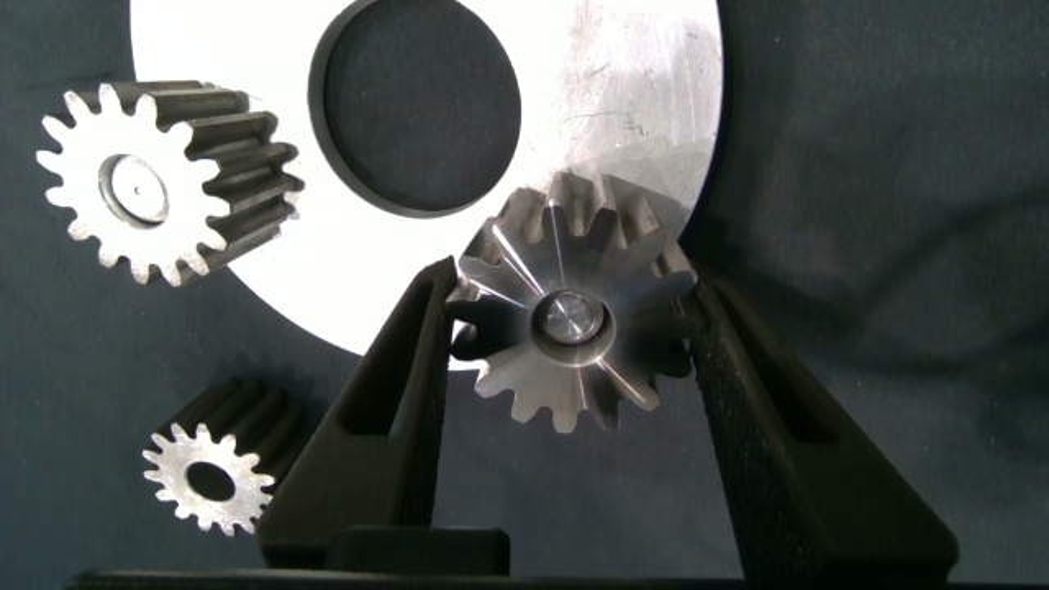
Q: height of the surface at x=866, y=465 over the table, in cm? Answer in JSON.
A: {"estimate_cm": 7.2}
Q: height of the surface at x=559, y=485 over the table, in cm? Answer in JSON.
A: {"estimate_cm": 0.0}
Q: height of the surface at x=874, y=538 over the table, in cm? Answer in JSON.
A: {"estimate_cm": 8.3}
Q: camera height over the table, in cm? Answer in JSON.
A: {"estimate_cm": 13.5}
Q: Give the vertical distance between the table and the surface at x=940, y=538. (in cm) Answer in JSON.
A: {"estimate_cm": 8.2}
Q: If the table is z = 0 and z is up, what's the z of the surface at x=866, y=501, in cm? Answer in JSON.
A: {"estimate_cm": 7.8}
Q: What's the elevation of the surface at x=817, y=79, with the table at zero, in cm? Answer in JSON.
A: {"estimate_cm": 0.0}
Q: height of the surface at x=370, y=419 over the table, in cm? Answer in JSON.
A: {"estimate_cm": 6.9}
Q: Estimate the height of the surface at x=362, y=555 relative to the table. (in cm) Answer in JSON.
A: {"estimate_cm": 9.4}
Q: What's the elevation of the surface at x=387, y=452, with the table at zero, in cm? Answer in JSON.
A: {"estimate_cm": 7.9}
